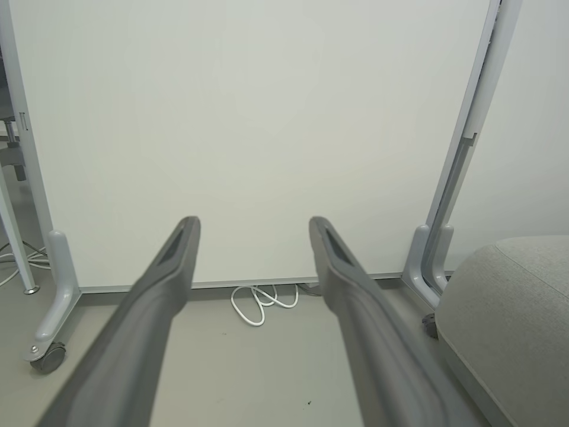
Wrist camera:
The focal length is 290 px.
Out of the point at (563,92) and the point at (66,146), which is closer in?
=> That's the point at (66,146).
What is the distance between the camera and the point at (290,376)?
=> 64.7 centimeters.
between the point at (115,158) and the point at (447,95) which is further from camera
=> The point at (447,95) is farther.
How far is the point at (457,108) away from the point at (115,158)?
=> Close to 80.5 centimeters.
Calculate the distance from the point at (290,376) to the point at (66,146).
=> Roughly 69.1 centimeters in a straight line.
